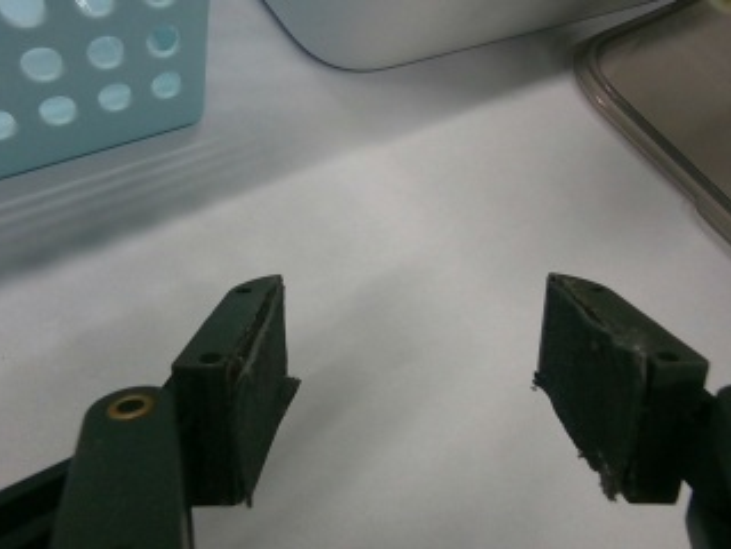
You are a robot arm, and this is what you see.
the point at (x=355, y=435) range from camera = 14 cm
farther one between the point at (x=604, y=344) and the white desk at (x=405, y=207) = The white desk at (x=405, y=207)
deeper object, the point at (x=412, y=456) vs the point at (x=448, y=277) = The point at (x=448, y=277)
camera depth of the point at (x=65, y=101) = 13 cm
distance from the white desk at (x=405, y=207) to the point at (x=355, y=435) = 8 cm
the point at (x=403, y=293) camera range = 16 cm
